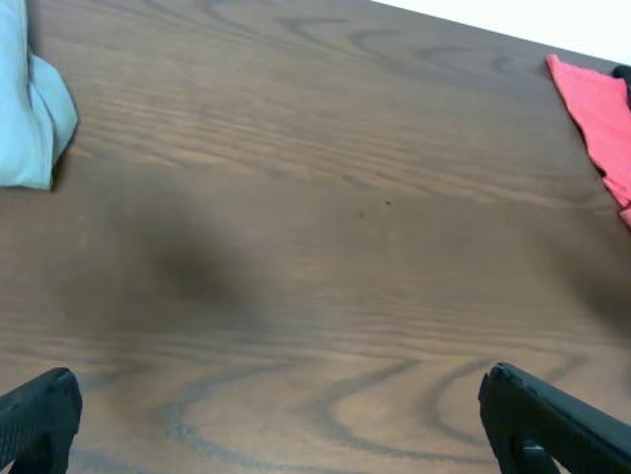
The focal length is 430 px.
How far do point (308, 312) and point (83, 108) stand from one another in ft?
0.910

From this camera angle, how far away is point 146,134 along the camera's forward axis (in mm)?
388

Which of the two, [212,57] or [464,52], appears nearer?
[212,57]

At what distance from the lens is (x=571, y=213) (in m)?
0.547

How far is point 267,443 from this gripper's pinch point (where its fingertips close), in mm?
238

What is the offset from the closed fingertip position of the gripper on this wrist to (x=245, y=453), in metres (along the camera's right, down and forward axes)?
(-0.041, 0.117, 0.199)

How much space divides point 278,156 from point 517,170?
31.4 cm

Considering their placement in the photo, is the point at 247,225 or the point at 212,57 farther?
the point at 212,57

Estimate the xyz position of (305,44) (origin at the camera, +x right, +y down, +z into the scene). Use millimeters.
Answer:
(-13, -239, 530)

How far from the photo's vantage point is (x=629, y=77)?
733 millimetres

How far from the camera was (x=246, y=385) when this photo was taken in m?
0.316

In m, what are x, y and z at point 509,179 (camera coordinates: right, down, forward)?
(0.235, -0.070, 0.539)

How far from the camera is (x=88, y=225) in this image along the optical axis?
12.94 inches

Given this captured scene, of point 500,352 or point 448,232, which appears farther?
point 448,232

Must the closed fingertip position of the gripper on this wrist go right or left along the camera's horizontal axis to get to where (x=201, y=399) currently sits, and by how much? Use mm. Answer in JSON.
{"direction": "left", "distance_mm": 73}

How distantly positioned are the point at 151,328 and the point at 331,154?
25.5cm

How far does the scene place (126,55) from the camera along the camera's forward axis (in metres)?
0.423

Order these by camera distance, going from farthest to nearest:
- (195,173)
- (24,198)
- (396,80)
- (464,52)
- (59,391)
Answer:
(464,52) > (396,80) > (195,173) > (24,198) > (59,391)

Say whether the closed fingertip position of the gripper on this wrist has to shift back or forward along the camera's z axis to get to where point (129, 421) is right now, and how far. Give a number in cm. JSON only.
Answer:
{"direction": "forward", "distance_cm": 18.2}

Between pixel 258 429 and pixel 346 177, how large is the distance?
258mm

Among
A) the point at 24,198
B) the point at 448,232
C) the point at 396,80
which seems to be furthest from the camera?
the point at 396,80

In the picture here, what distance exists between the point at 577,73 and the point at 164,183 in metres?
0.676

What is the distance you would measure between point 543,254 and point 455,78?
270 mm

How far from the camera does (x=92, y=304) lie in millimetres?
303

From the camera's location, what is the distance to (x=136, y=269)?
1.072 ft

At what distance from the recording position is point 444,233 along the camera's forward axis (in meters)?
0.459

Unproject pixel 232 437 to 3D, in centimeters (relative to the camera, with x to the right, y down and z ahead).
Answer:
(-5.9, 14.1, 29.5)
